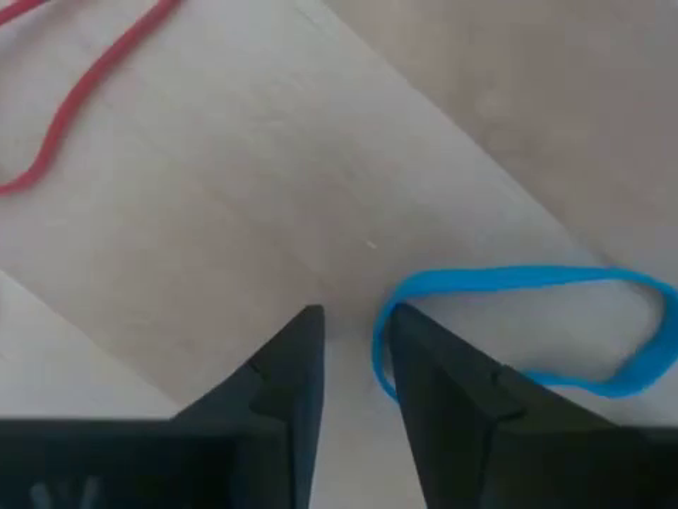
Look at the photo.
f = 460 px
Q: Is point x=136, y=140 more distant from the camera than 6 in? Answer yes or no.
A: no
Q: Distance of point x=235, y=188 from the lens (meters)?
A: That's 0.10 m.
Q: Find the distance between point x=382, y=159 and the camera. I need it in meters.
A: Roughly 0.10 m from the viewpoint.
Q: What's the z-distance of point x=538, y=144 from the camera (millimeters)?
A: 99 mm.
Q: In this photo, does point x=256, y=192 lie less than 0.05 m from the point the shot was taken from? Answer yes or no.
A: no
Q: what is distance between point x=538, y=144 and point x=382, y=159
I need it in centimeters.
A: It's about 3 cm.
